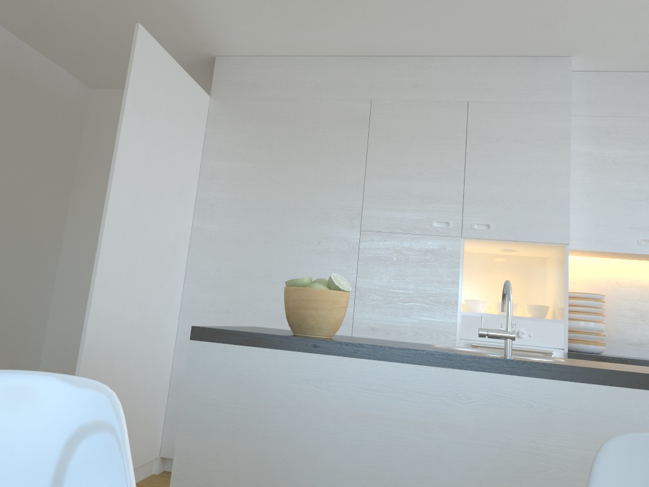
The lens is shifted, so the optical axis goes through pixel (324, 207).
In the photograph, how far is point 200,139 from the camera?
3695 mm

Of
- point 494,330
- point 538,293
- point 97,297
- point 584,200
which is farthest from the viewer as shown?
point 538,293

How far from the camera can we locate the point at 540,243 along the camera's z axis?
10.6ft

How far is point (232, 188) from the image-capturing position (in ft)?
11.9

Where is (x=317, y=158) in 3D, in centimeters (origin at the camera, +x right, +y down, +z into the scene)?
(-5, -31, 358)

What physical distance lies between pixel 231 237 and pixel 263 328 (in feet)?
5.30

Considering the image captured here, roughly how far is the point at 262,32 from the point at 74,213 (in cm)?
223

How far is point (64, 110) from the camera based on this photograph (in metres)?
4.41

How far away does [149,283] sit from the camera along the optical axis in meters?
3.14

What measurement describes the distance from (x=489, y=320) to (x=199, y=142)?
212cm

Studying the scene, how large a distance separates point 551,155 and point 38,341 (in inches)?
152

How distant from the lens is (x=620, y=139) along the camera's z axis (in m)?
3.45

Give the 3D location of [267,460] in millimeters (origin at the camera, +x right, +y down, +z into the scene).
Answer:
(-153, 680, 1512)

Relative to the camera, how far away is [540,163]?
3314mm

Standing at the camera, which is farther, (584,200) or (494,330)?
(584,200)

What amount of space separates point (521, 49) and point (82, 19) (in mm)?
2735

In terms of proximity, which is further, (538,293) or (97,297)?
(538,293)

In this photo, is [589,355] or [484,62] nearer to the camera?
[589,355]

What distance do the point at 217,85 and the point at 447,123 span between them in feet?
5.13

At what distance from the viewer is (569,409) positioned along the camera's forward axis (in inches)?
55.3

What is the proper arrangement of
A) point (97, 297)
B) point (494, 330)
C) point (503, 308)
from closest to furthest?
point (494, 330)
point (503, 308)
point (97, 297)

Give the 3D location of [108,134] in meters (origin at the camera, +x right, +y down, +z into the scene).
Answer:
(-1.77, -0.61, 4.60)

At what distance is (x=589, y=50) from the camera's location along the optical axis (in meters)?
3.32
